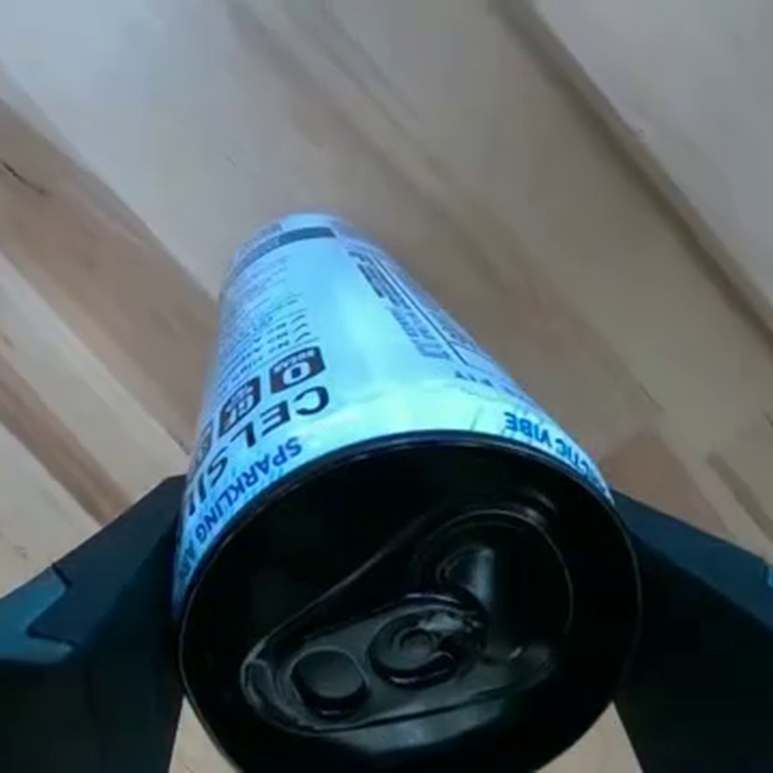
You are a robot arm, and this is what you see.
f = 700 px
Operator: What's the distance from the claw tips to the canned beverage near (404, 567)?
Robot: 3.4 centimeters
